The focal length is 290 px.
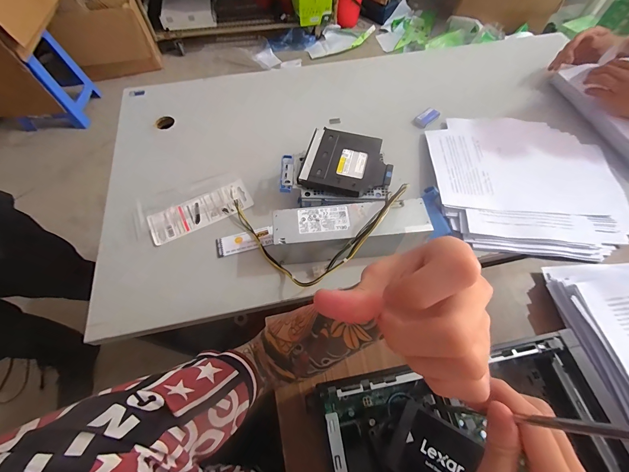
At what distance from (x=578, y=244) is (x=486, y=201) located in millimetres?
157

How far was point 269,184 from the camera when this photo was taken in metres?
0.569

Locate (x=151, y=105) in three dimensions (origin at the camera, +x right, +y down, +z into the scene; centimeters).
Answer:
(-37.8, -30.2, 66.7)

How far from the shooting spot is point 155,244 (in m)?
0.503

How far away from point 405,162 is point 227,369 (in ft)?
1.611

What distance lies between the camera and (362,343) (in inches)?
10.76

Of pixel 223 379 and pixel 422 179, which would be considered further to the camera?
pixel 422 179

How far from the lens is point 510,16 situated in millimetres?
2064

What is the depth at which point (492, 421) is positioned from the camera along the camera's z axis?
0.651 ft

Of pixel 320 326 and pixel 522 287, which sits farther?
pixel 522 287

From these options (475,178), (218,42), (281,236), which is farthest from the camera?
(218,42)

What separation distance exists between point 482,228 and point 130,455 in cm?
53.5

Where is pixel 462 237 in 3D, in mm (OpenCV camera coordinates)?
(256, 3, 498)

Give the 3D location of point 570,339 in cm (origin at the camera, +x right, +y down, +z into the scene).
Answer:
(30.4, 12.3, 34.2)

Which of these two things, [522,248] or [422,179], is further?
[422,179]

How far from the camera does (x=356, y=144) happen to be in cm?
53.2

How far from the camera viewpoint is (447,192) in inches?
20.43

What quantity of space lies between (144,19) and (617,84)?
2.430 meters

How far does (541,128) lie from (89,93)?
2.364 metres

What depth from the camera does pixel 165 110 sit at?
0.661 m

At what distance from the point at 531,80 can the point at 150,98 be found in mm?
946

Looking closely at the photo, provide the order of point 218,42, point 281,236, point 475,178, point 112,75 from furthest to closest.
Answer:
1. point 218,42
2. point 112,75
3. point 475,178
4. point 281,236

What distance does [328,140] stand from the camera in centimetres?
53.7
